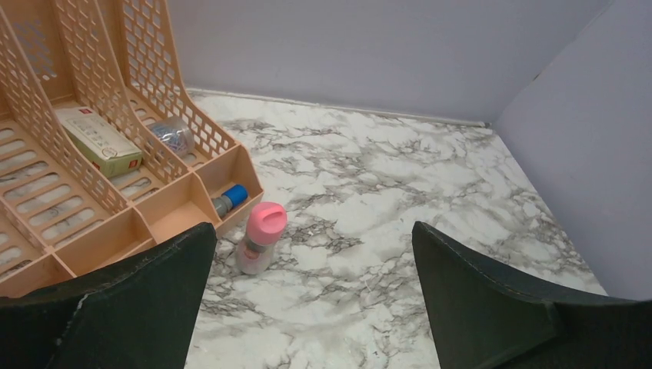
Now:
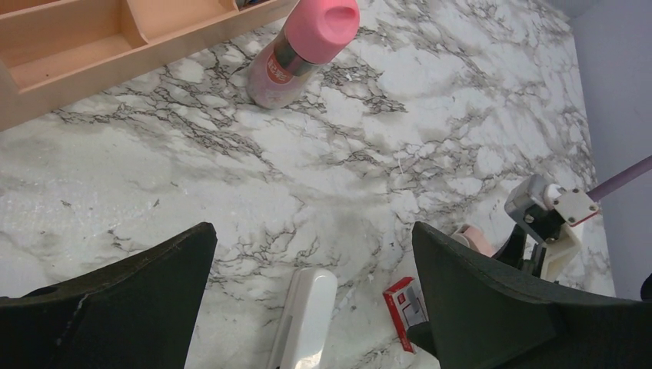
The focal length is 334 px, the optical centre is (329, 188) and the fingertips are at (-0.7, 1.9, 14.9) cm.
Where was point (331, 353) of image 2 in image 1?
out of view
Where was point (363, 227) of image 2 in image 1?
[346, 344]
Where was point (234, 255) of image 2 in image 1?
out of view
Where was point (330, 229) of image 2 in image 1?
[318, 352]
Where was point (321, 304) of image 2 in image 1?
out of view
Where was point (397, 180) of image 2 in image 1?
[367, 298]
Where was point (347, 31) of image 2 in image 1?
[280, 223]
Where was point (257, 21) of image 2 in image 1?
[237, 218]
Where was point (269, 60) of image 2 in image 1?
[244, 246]
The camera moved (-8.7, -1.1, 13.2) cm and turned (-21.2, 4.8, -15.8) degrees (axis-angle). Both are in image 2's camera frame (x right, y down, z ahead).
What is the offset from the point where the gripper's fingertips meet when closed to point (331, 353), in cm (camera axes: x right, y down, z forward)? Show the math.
In image 1: out of view, so can't triangulate
Depth ≈ 31.3 cm
Right of the camera = (x − centre x) × depth ÷ focal length = (331 − 329) × 31.3 ÷ 334 = 0.2 cm
Down from the camera = (y − centre y) × depth ÷ focal length = (353 − 188) × 31.3 ÷ 334 = 15.5 cm
Offset = (right, down, depth) − fingertips = (0.2, 15.5, 31.3) − (-0.7, 1.9, 14.9) = (0.9, 13.6, 16.4) cm
Would closing now pinch that exact spot? no
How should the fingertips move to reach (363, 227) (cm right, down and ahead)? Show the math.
In image 1: (346, 344)
Lens distortion: small
Without the rotation = (346, 344) rotated by (21.2, -4.8, 15.8) degrees = (295, 207)
Disparity in x = 295 − 363 = -68 px
Pixels from centre = 295 − 329 = -34 px
Depth = (focal length × move right − pixels from centre × move ahead) ÷ disparity = (334 × (-8.7) − (-34) × 13.2) ÷ (-68) = (-2905.8 − (-448.8)) ÷ (-68) = -2457 ÷ (-68) = 36.1 cm
Right of the camera = (x − centre x) × depth ÷ focal length = (363 − 329) × 36.1 ÷ 334 = 3.7 cm
Down from the camera = (y − centre y) × depth ÷ focal length = (227 − 188) × 36.1 ÷ 334 = 4.2 cm
Offset = (right, down, depth) − fingertips = (3.7, 4.2, 36.1) − (-0.7, 1.9, 14.9) = (4.4, 2.3, 21.2) cm
Would closing now pinch that exact spot? no
